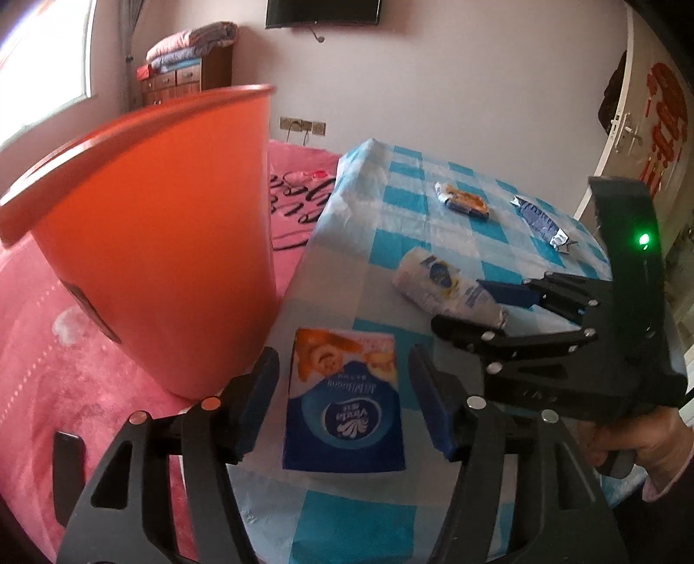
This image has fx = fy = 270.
Estimate depth: pixel <323, 96>. 1.324m.
Looking at this photo, what's the depth of pixel <406, 204>? 0.295m.
What's the z-distance of pixel <125, 299> from the camera? 0.108m.
Tell me the distance from the viewpoint to pixel <245, 234>. 0.153m.
Estimate the camera's range to pixel <184, 136>. 0.078m.
Depth to pixel <519, 134>, please. 1.047m.
I need to know if pixel <345, 352> is closer than 0.09m to the camera. No.
How far from pixel <184, 136> is pixel <125, 299>? 0.091m.
